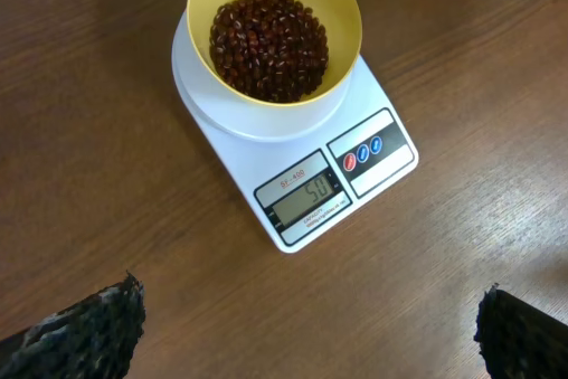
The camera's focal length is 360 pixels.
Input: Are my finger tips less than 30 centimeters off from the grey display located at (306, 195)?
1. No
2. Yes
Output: 2
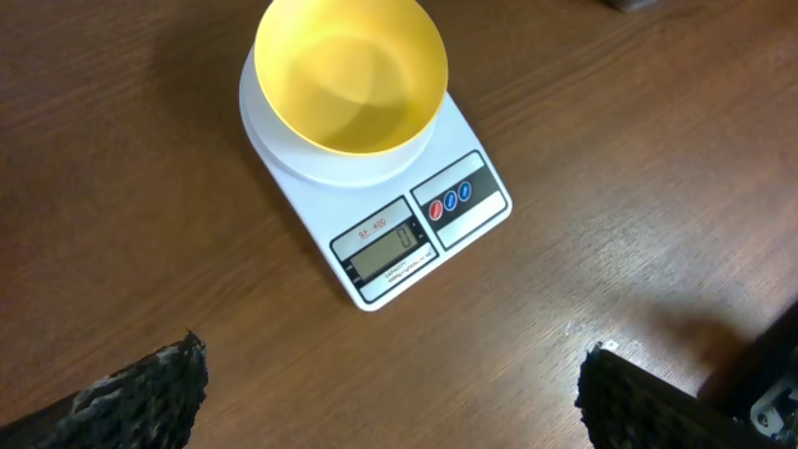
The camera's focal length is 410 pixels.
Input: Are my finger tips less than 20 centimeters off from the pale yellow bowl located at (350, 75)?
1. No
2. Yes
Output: 1
